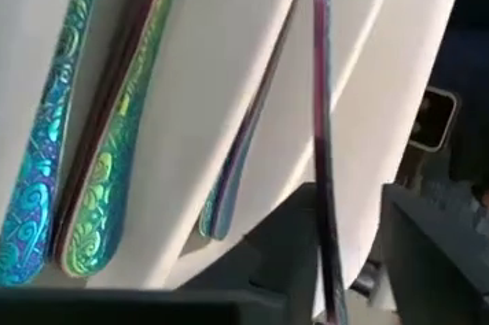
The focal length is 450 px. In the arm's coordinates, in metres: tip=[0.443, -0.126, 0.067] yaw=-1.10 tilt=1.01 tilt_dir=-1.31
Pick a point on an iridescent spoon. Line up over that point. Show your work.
Iridescent spoon: at (19, 255)
Where the gripper would land: (223, 155)
Error right in the picture ≈ -0.051 m
Error up in the picture ≈ -0.004 m
Picture right, in the arm's axes = (cos(yaw), sin(yaw)) = (cos(-1.10), sin(-1.10)) = (0.454, -0.891)
Picture up, in the arm's axes = (-sin(yaw), cos(yaw)) = (0.891, 0.454)
Move = error right × picture right + error up × picture up = -0.051 × (0.454, -0.891) + (-0.004) × (0.891, 0.454) = (-0.027, 0.044) m
Goal = tip + move = (0.443, -0.126) + (-0.027, 0.044) = (0.416, -0.082) m
Length of the move = √((-0.027)² + 0.044²) = 0.052 m
Lined up already (within 0.02 m)? 0.052 ≥ 0.02, so no
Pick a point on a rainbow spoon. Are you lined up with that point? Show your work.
Rainbow spoon: at (95, 189)
Where the gripper would land: (223, 155)
Error right in the picture ≈ -0.030 m
Error up in the picture ≈ 0.002 m
Picture right, in the arm's axes = (cos(yaw), sin(yaw)) = (cos(-1.10), sin(-1.10)) = (0.454, -0.891)
Picture up, in the arm's axes = (-sin(yaw), cos(yaw)) = (0.891, 0.454)
Move = error right × picture right + error up × picture up = -0.030 × (0.454, -0.891) + 0.002 × (0.891, 0.454) = (-0.012, 0.028) m
Goal = tip + move = (0.443, -0.126) + (-0.012, 0.028) = (0.431, -0.098) m
Length of the move = √((-0.012)² + 0.028²) = 0.030 m
Lined up (within 0.02 m)? 0.030 ≥ 0.02, so no
